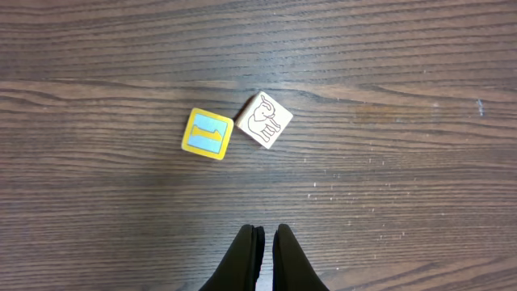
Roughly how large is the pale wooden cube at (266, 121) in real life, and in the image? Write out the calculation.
Physical size ≈ 3.0 cm
Edges: (247, 106), (281, 132)
Size in pixels = √((281 - 247)² + (132 - 106)²) = 43 px
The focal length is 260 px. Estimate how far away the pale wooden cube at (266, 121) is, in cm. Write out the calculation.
Depth = focal length × physical size / size in pixels = 260 × 3.0 / 43 = 18.1 cm
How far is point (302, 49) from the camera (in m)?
0.213
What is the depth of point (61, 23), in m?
0.188
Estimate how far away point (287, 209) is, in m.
0.222
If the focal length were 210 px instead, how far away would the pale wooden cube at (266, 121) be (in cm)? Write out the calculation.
Depth = focal length × physical size / size in pixels = 210 × 3.0 / 43 = 14.7 cm
